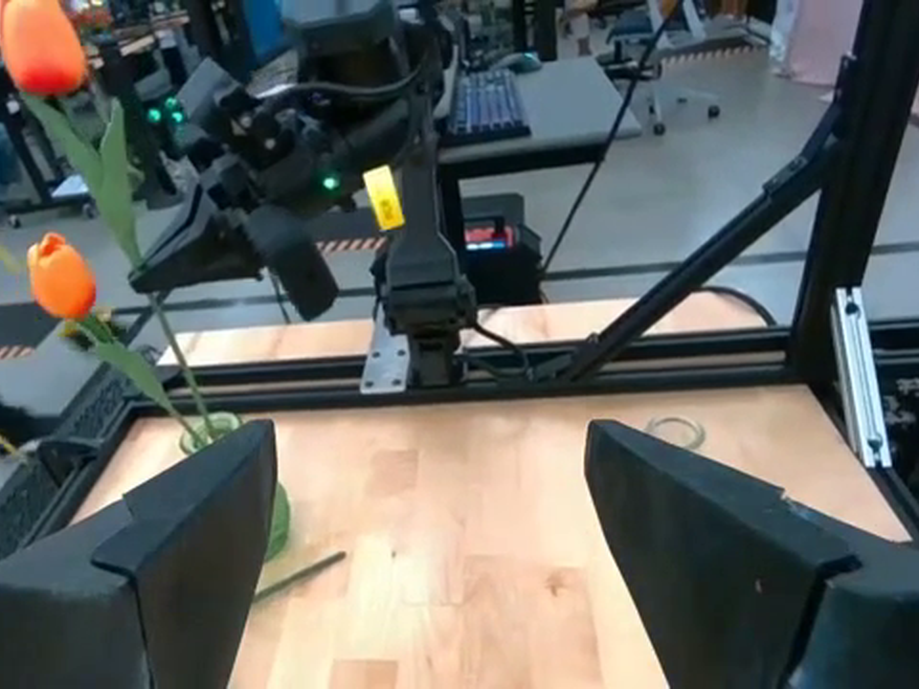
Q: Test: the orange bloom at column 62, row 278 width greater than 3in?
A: No.
